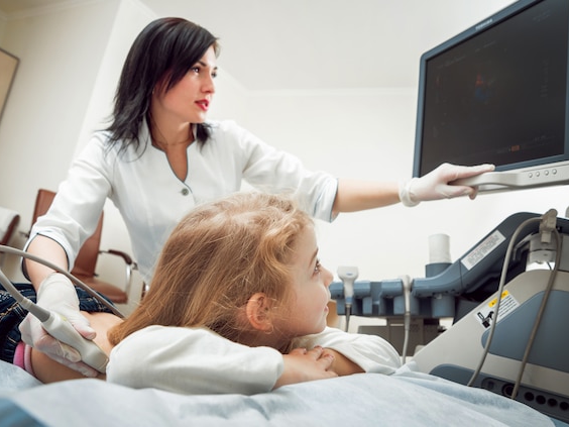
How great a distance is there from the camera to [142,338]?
0.52m

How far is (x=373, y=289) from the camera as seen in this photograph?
4.07 ft

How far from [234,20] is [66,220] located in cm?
296

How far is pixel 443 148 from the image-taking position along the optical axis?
1162 millimetres

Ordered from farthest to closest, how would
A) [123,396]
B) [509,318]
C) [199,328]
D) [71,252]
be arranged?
[71,252], [509,318], [199,328], [123,396]

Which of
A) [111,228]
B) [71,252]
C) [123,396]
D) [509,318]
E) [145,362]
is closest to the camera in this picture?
[123,396]

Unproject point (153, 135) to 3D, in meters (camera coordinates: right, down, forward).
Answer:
(-0.41, -0.24, 1.47)

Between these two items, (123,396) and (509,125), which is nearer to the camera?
(123,396)

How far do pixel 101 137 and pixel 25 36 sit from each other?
11.8 ft

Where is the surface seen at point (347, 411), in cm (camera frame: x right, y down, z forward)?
(6, 20, 47)

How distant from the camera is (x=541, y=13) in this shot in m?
0.95

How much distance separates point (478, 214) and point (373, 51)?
1.52m

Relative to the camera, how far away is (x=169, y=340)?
1.69 feet

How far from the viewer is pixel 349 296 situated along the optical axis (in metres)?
1.29

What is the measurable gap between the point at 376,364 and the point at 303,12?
10.5 feet

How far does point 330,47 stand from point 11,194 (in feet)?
9.34

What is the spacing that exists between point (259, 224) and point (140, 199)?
28.6 inches

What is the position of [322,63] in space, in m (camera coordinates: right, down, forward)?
(0.33, -1.29, 4.00)

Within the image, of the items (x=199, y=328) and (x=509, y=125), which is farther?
(x=509, y=125)

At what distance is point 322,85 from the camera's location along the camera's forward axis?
171 inches

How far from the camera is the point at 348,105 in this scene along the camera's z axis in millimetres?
4250

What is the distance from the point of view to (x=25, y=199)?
3.68m

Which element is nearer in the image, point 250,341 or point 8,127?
point 250,341
